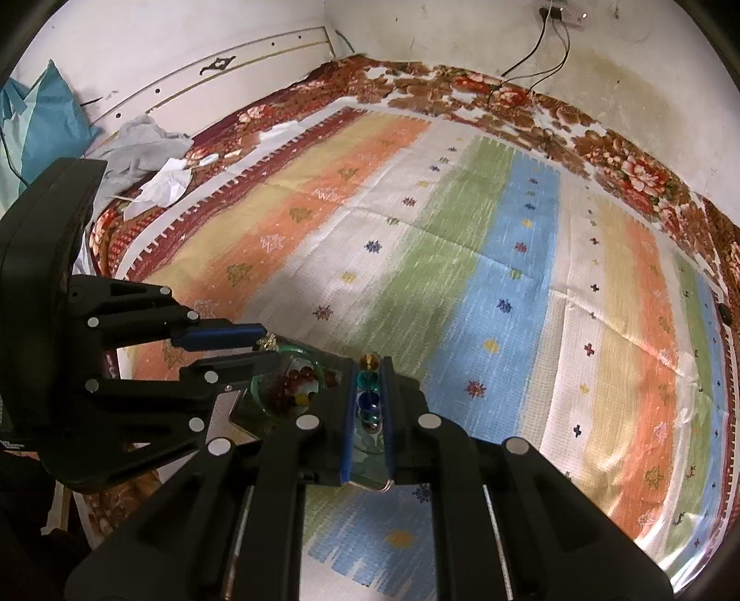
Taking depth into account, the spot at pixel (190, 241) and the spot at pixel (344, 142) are 39 centimetres apart.
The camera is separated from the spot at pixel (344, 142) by 56 centimetres.
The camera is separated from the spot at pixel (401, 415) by 8 centimetres.
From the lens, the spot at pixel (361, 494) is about 21 centimetres away.
